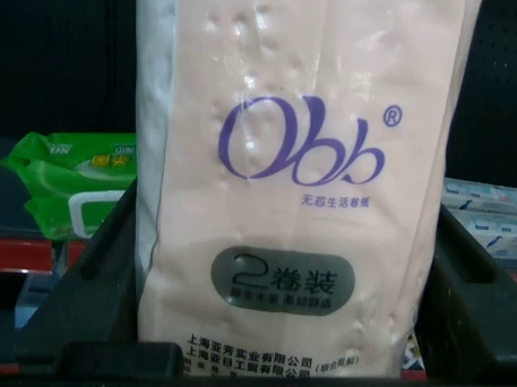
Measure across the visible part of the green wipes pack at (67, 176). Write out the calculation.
Real span: about 10.5 cm
Endpoints: (67, 239), (68, 134)
Span in pixels = sqrt((68 - 67)^2 + (239 - 134)^2) = 105 px
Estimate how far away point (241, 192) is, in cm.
7.2
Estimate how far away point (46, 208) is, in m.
0.331
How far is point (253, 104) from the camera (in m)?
0.068
